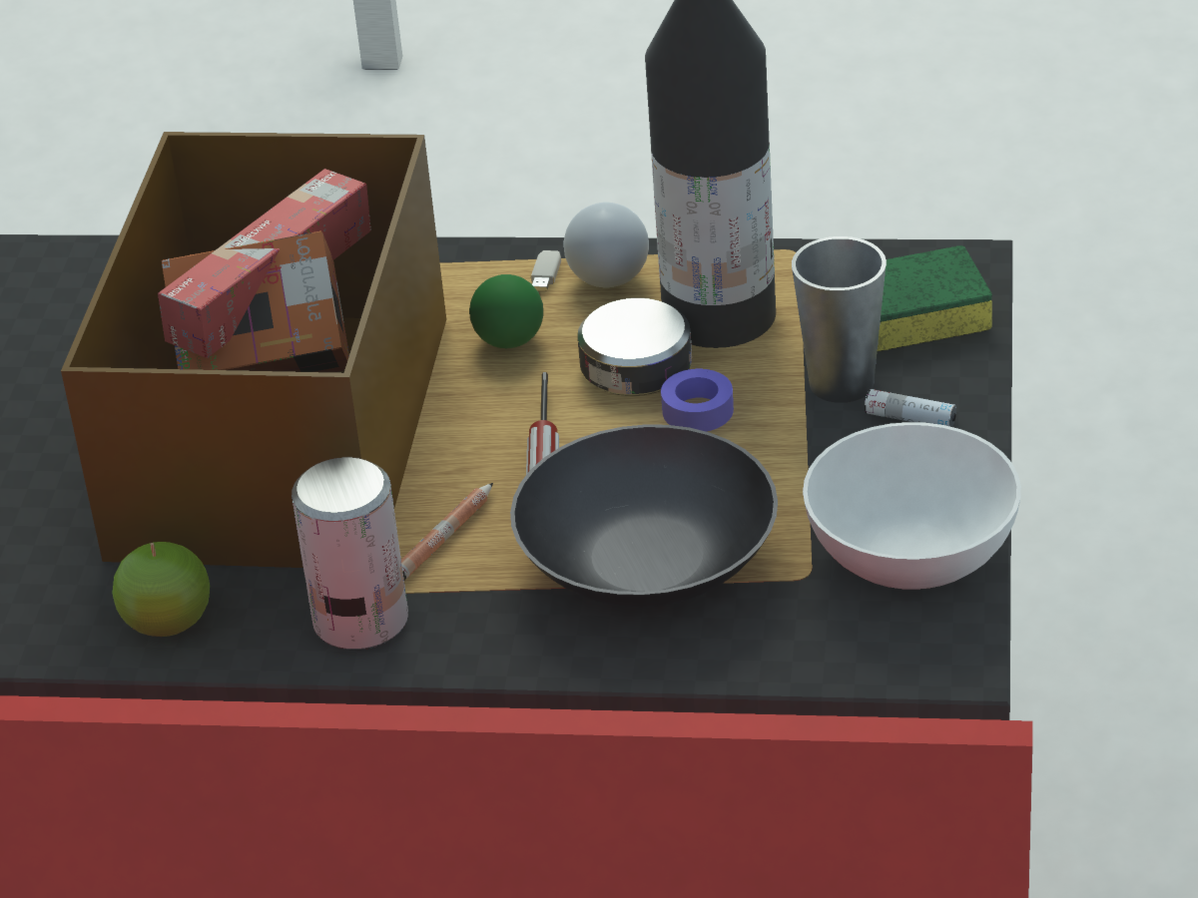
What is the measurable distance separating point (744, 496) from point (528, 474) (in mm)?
152

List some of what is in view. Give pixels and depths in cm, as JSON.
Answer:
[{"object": "battery", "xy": [909, 408], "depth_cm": 227.1}, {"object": "ball", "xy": [506, 311], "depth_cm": 234.8}]

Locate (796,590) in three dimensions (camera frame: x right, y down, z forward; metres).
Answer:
(0.136, 0.097, 2.145)

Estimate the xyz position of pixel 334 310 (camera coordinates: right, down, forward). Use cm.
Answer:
(-18.8, -9.8, 221.3)

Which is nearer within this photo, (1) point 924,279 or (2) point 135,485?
(2) point 135,485

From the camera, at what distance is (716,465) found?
220.7cm

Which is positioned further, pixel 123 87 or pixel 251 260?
pixel 123 87

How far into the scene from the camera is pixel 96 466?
216.2 centimetres

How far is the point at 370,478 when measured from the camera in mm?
2075

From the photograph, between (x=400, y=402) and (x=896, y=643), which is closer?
(x=896, y=643)

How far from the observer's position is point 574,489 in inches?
87.00

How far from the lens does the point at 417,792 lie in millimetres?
1764

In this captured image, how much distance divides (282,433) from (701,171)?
14.90 inches

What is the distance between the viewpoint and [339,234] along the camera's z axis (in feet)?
7.490

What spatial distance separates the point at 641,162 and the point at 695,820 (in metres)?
2.005

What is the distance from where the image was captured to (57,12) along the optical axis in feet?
13.308

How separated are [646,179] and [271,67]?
0.558 meters

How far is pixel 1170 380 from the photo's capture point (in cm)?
328.3
